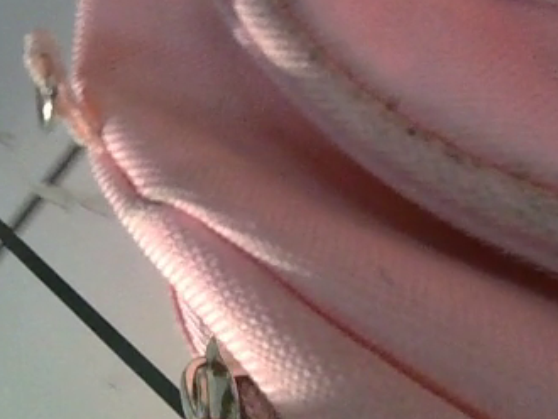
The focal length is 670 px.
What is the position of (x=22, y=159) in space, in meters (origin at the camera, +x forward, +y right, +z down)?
(0.166, -0.066, -0.013)

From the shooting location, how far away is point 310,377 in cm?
7.9

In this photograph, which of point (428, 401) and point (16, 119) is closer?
point (428, 401)

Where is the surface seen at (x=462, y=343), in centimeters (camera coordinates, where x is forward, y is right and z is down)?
(8.4, 2.2, 1.6)

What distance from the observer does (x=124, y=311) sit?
0.14 m

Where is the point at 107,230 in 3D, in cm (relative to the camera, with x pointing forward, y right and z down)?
(15.3, -4.0, 0.5)

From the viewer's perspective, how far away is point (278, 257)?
0.284ft

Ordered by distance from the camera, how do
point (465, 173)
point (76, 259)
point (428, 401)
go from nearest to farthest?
point (428, 401), point (465, 173), point (76, 259)

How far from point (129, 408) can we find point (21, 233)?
0.05 meters

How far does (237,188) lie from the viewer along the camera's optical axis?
0.09 meters

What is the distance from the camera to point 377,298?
0.09m

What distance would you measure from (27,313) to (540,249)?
11.1 centimetres

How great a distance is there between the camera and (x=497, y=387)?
8.2 cm

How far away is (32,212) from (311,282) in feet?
0.33

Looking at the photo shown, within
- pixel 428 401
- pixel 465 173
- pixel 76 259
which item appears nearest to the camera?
pixel 428 401

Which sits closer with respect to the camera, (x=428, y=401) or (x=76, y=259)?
(x=428, y=401)

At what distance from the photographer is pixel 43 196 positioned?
0.16m

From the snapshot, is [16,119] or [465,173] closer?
[465,173]

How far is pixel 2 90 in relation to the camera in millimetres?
175

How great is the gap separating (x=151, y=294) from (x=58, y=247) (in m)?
0.03

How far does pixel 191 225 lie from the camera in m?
0.09
